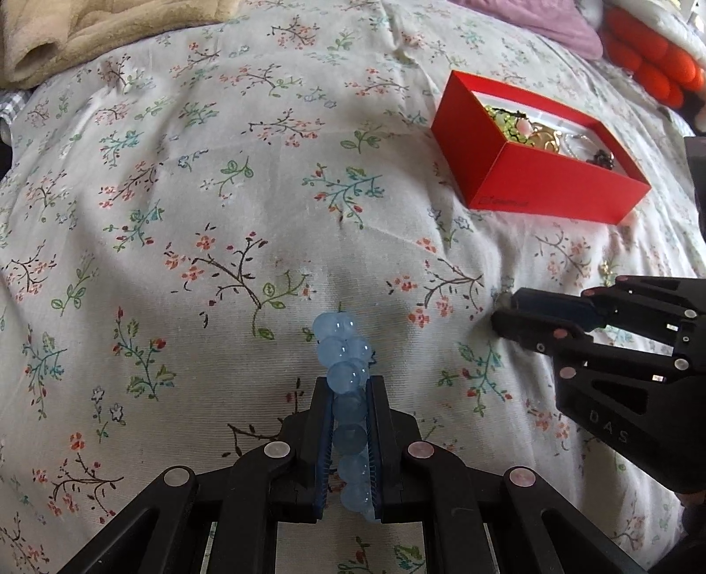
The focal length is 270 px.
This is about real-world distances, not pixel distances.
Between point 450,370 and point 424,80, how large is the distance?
0.271m

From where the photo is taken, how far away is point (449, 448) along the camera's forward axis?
125 mm

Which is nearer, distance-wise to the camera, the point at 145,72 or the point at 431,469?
the point at 431,469

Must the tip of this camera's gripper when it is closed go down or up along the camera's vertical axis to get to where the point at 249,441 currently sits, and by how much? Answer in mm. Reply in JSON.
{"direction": "down", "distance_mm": 24}

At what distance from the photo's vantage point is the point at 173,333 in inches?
5.29

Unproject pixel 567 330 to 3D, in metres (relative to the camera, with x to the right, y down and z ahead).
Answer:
(0.096, 0.015, 0.121)

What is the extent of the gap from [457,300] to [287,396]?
94 mm

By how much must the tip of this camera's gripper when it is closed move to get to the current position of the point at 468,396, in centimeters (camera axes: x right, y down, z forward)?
(5.3, 1.1, 0.6)

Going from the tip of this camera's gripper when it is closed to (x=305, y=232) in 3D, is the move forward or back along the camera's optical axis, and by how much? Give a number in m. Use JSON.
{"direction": "forward", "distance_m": 0.034}

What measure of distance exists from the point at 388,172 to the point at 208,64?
254 mm

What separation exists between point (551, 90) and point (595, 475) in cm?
45.7

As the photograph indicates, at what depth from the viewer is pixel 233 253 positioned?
155 mm

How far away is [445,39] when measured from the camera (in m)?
0.296

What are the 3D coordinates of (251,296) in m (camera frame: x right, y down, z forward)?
(-0.047, 0.000, 0.145)

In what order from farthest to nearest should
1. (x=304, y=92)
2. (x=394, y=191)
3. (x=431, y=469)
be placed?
1. (x=304, y=92)
2. (x=394, y=191)
3. (x=431, y=469)

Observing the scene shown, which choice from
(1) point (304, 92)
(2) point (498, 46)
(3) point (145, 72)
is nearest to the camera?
(1) point (304, 92)

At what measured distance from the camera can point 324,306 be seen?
0.147 meters

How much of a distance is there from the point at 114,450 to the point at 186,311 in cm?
8.0

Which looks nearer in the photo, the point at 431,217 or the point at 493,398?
the point at 493,398

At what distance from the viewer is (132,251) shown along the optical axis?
6.06 inches

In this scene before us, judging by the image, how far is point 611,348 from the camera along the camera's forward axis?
98 millimetres

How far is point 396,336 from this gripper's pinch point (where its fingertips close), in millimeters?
30

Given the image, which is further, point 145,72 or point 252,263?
point 145,72

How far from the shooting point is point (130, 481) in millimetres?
103

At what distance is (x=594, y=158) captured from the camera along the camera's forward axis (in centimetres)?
19.8

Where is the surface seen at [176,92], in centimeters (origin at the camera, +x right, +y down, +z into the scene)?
(-17.8, -20.5, 24.0)

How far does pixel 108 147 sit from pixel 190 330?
22.1cm
